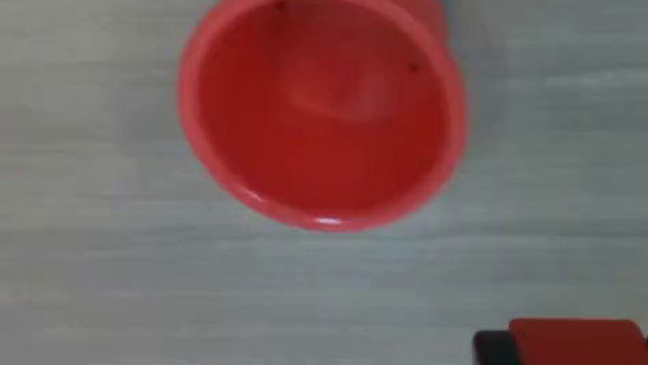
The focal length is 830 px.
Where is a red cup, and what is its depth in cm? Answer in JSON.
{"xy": [323, 104], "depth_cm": 34.7}
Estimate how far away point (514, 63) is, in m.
0.341
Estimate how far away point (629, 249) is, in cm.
38.0
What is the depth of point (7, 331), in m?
0.433
